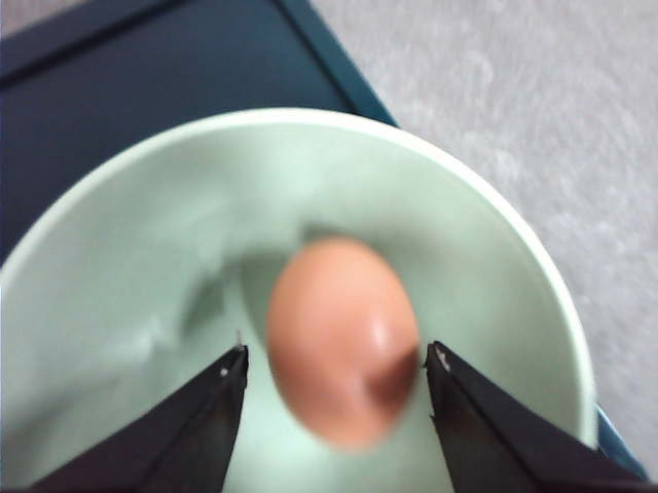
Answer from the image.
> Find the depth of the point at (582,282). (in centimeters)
18.7 cm
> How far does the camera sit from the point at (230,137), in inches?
4.2 in
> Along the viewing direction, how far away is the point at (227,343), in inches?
6.1 in
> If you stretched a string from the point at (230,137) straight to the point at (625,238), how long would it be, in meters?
0.168 m
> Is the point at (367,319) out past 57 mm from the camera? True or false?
True
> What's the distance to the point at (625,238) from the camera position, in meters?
0.194 m
